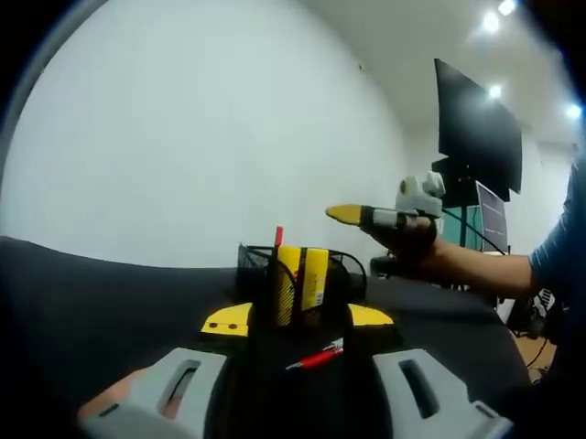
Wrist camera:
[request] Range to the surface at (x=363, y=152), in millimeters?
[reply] I'd say 1117 mm.
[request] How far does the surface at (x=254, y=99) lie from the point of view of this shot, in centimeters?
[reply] 55.6 cm or so.
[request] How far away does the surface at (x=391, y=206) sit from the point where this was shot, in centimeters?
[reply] Close to 151.6 cm.
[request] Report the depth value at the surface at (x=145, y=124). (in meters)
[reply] Looks like 0.324 m.
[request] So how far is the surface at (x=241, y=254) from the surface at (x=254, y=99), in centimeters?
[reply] They're about 53.9 cm apart.
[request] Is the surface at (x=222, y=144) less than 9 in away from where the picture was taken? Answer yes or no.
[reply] No
